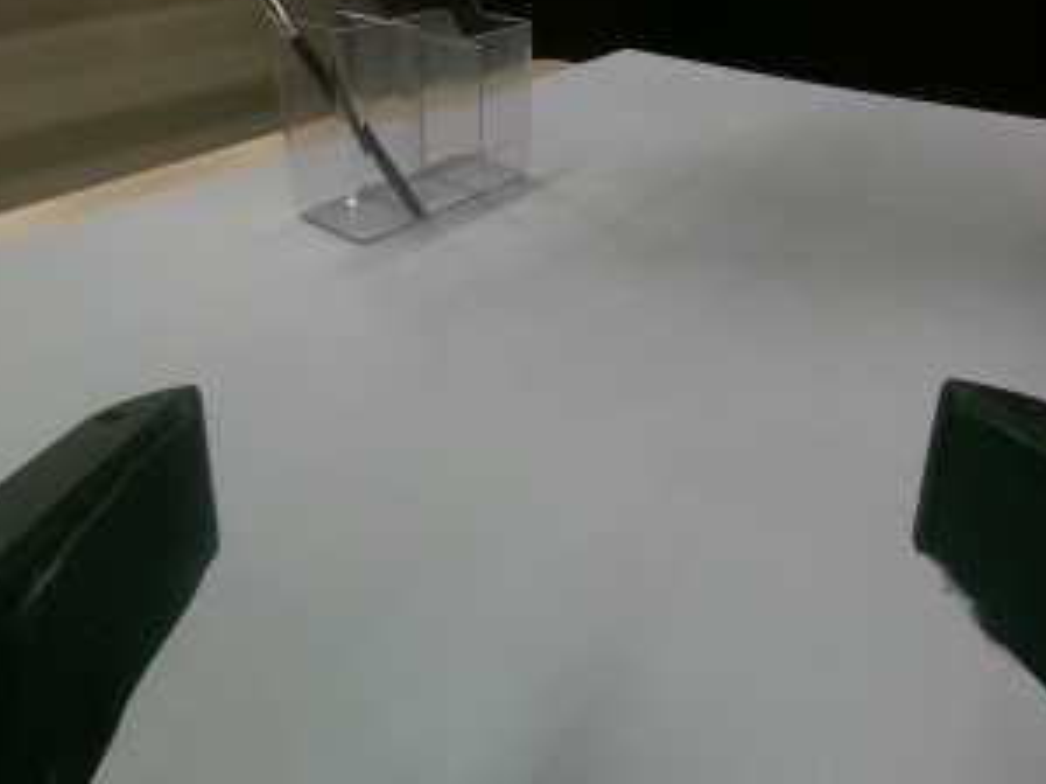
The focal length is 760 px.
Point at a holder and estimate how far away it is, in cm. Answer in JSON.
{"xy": [425, 57], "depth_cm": 35.3}
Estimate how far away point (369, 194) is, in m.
0.364
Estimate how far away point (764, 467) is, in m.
0.240
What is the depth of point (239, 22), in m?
1.523
